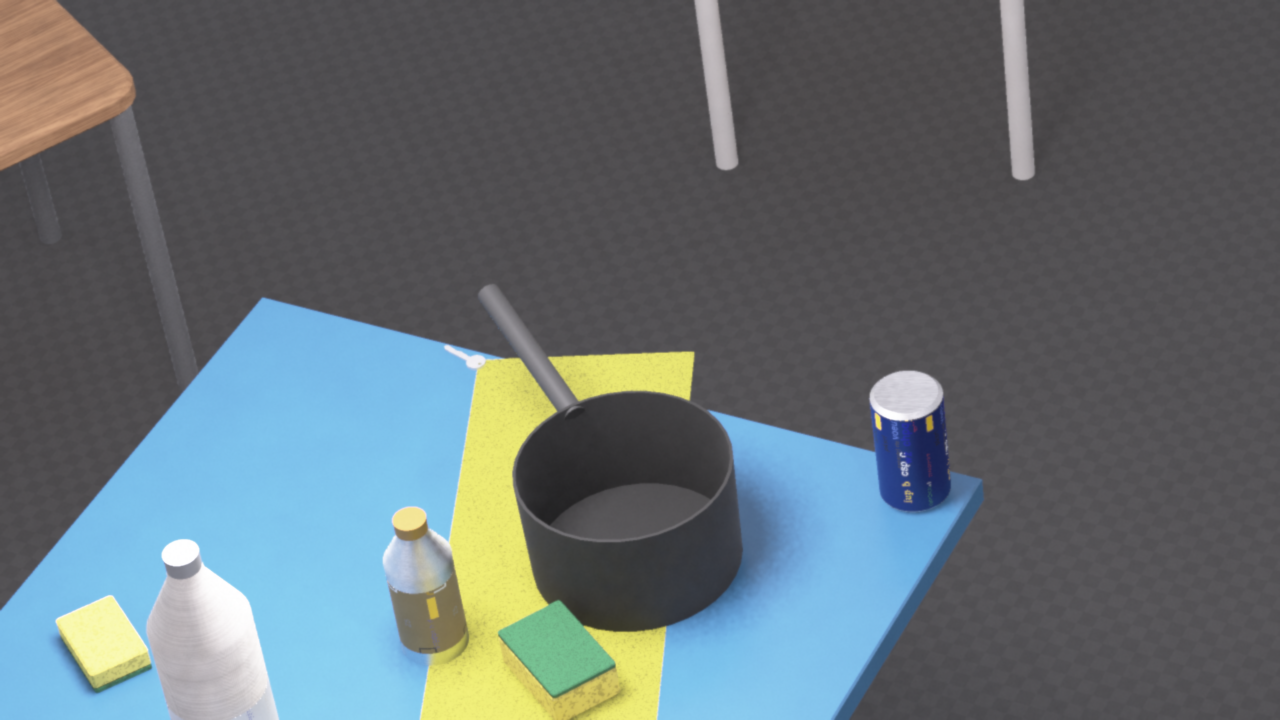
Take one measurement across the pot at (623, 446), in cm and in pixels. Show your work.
True size ≈ 19.4 cm
Edge pixels: (513, 467), (724, 428)
Apparent size = sqrt((724 - 513)^2 + (467 - 428)^2) = 215 px
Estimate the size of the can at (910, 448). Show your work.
True size ≈ 13.3 cm
Edge pixels: (904, 371), (916, 511)
Apparent size = sqrt((916 - 904)^2 + (511 - 371)^2) = 141 px
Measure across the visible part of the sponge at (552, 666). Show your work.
True size ≈ 7.4 cm
Edge pixels: (528, 688), (590, 634)
Apparent size = sqrt((590 - 528)^2 + (688 - 634)^2) = 82 px
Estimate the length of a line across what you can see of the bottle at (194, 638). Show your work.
True size ≈ 8.7 cm
Edge pixels: (151, 649), (253, 623)
Apparent size = sqrt((253 - 151)^2 + (649 - 623)^2) = 105 px
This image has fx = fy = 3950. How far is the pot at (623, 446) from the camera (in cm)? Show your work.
Distance from the camera = focal length * true size / apparent size = 3950 * 19.4 / 215 = 356.4 cm
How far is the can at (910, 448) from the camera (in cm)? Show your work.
Distance from the camera = focal length * true size / apparent size = 3950 * 13.3 / 141 = 372.6 cm
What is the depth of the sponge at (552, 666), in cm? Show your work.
Distance from the camera = focal length * true size / apparent size = 3950 * 7.4 / 82 = 356.5 cm
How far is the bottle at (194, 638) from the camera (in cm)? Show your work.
Distance from the camera = focal length * true size / apparent size = 3950 * 8.7 / 105 = 327.3 cm
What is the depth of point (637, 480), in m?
3.677
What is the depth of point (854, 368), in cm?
471.3
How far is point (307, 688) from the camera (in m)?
3.534
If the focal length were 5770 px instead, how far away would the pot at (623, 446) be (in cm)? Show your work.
Distance from the camera = focal length * true size / apparent size = 5770 * 19.4 / 215 = 520.6 cm
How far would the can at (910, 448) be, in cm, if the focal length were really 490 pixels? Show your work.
Distance from the camera = focal length * true size / apparent size = 490 * 13.3 / 141 = 46.2 cm
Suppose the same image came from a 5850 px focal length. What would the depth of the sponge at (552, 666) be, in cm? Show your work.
Distance from the camera = focal length * true size / apparent size = 5850 * 7.4 / 82 = 527.9 cm
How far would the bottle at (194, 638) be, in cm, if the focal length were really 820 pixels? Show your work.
Distance from the camera = focal length * true size / apparent size = 820 * 8.7 / 105 = 67.9 cm
